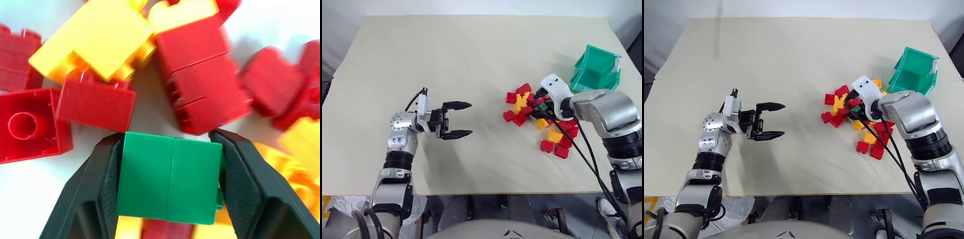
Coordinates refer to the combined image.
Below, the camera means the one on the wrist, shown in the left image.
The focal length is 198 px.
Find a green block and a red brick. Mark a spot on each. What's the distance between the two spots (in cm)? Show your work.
Green block: pixel (170, 180), depth ≈ 7.9 cm
Red brick: pixel (94, 104), depth ≈ 8.2 cm
Difference in the image plane ≈ 4.4 cm
Depth difference = 8.2 - 7.9 = 0.3 cm
Distance = √(difference in the image plane² + depth difference²) = √(4.4² + 0.3²) = 4.4 cm
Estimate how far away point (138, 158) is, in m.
0.079
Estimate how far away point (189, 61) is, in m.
0.089
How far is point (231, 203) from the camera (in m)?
0.070
